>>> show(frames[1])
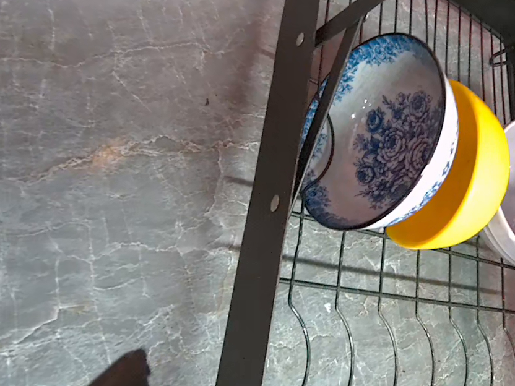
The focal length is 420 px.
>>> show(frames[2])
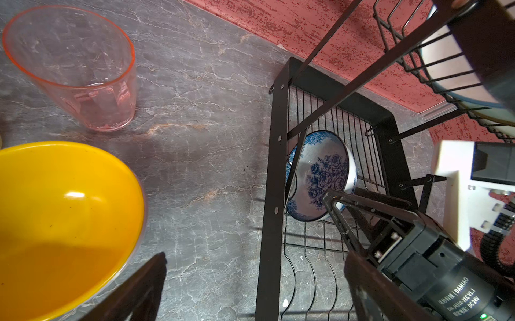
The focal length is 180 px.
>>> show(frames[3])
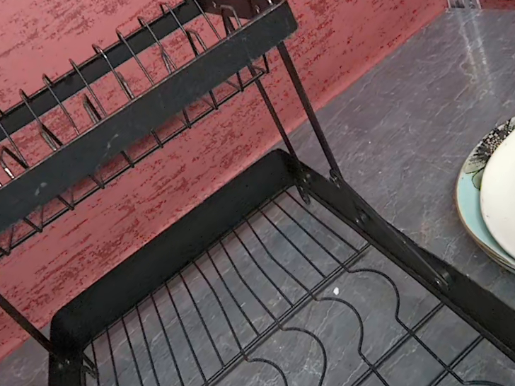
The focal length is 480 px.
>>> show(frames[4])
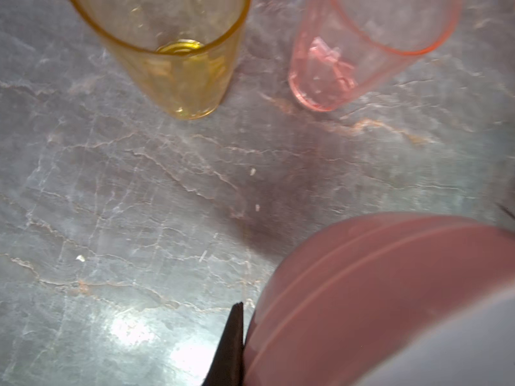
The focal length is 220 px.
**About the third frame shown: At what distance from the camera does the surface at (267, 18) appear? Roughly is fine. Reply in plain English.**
Maybe 251 mm.

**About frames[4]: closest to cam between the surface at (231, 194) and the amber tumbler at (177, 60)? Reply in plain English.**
Looks like the amber tumbler at (177, 60).

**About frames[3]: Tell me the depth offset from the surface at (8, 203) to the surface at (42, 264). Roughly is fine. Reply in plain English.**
398 mm more distance.

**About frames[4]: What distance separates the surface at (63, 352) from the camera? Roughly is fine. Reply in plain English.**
151 mm, roughly.

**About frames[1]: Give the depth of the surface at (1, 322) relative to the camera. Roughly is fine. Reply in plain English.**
The depth is 224 mm.

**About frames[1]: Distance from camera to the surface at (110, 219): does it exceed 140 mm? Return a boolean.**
True

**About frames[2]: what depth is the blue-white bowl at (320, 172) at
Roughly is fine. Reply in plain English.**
About 261 mm from the camera.

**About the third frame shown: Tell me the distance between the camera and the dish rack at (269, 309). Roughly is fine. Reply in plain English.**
It's about 427 mm away.

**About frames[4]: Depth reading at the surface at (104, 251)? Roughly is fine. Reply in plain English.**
It's 161 mm away.

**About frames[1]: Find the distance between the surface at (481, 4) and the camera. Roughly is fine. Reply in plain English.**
Estimated at 368 mm.

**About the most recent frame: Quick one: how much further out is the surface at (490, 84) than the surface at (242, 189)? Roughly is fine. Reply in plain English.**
Just about 62 mm.

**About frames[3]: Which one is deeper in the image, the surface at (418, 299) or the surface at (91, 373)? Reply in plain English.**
The more distant is the surface at (91, 373).

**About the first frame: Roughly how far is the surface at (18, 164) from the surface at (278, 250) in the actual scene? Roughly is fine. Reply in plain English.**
About 132 mm.

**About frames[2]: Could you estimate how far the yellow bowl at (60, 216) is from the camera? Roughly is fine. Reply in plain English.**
Close to 155 mm.

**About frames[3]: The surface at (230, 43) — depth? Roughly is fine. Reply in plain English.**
The surface at (230, 43) sits about 246 mm away.

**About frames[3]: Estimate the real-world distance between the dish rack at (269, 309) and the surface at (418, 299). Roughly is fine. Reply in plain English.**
131 mm or so.

